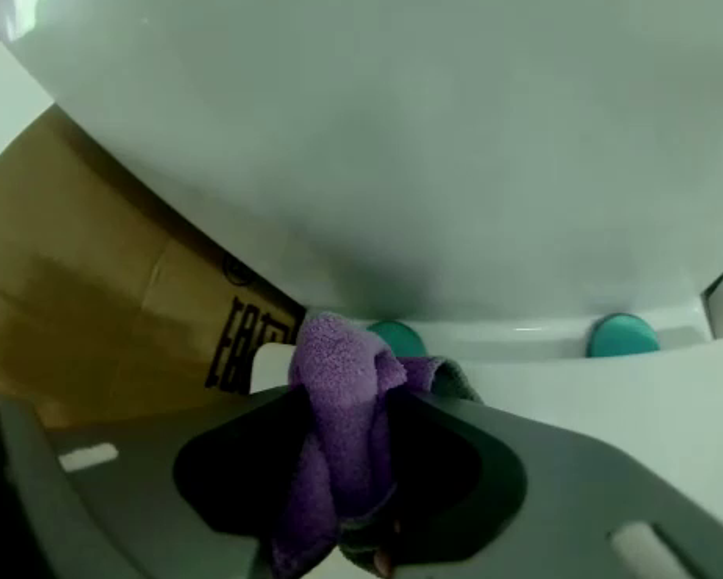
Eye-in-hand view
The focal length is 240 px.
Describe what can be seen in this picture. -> A gripper holds a purple cloth in front of glossy white surfaces with two teal round pieces, and there is a brown cardboard box with black printing on the left.
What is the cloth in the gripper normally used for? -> Wiping or drying things
Note to self: check how much farther the spot at pixel column 237, row 224 is from the camera than the spot at pixel column 232, row 129. Measure in m. -> Around 0.051m deeper.
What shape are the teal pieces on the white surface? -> Round, like discs
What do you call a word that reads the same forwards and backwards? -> It is called a palindrome.
For this image, determine the depth of the toilet at column 399, row 85. Measure in m. -> It's roughly 0.046m from the lens.
Which is at a greater distance from the camera, the spot at pixel column 453, row 299 or the spot at pixel column 329, row 474? -> My answer is the spot at pixel column 453, row 299.
Please report the distance between the lens and the spot at pixel column 446, row 249. Measure in m. -> The depth is 0.103m.
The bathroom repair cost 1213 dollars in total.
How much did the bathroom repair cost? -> 1213 dollars
